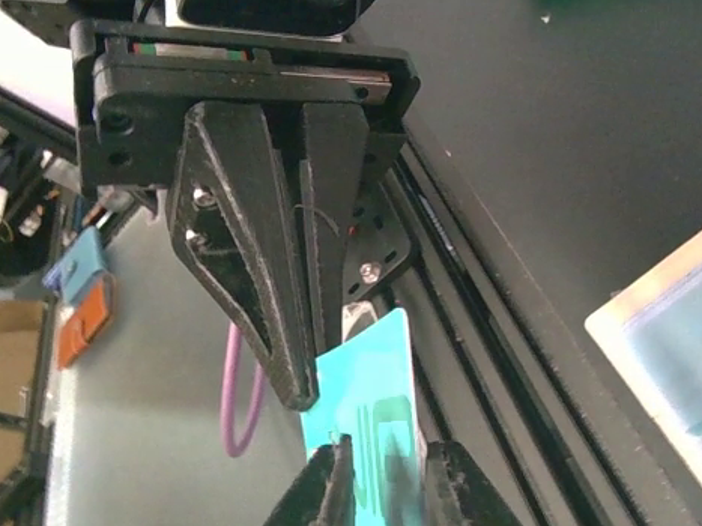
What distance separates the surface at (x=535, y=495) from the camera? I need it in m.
0.278

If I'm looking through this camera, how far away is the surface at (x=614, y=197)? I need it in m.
0.313

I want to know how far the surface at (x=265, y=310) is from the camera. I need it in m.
0.154

